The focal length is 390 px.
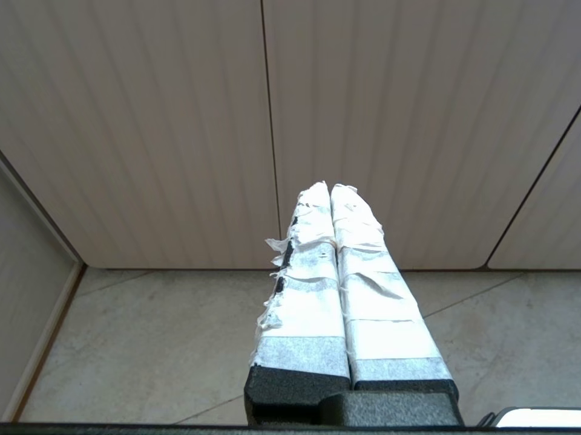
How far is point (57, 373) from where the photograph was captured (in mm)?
764

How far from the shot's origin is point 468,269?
0.893 m

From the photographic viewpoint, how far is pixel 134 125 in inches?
22.67

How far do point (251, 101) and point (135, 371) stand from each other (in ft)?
1.859

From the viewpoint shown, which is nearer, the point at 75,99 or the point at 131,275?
the point at 75,99

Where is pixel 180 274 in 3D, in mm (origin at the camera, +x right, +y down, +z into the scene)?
(-254, 132, 909)

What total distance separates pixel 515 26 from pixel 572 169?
0.956ft

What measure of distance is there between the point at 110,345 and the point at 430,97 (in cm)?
74.9

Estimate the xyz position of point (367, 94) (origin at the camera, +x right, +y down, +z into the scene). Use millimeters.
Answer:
(103, -165, 525)

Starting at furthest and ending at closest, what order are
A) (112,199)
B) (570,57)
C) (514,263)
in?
(514,263) > (112,199) > (570,57)

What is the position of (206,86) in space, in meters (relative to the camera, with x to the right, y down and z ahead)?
(-0.111, -0.173, 0.524)

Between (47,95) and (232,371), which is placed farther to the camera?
(232,371)

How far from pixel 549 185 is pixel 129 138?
2.233 ft

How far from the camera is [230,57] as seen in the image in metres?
0.492

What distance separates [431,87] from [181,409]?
2.222 ft

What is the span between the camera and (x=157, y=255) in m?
0.828

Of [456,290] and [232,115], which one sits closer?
[232,115]

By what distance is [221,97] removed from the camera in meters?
0.536

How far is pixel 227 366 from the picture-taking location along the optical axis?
762mm

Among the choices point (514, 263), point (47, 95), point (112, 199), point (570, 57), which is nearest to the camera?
point (570, 57)

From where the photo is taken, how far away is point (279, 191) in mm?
672

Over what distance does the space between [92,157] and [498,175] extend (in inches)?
25.66

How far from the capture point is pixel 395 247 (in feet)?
2.591
